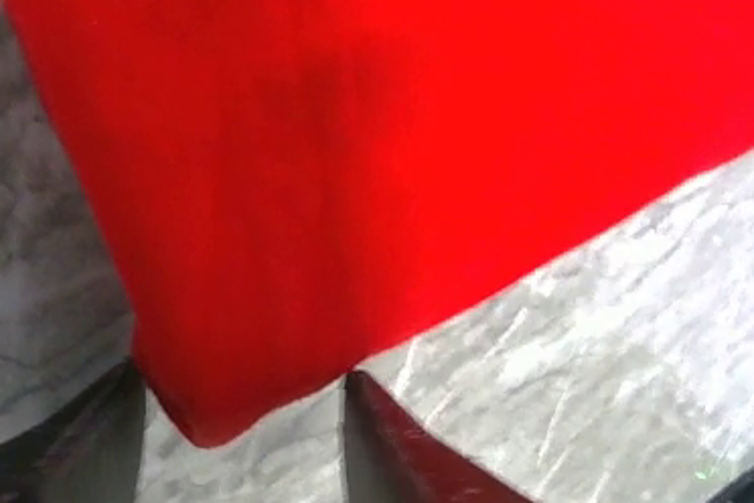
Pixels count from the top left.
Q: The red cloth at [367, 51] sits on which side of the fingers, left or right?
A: Right.
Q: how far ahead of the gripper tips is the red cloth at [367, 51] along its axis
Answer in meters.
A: 0.035 m.
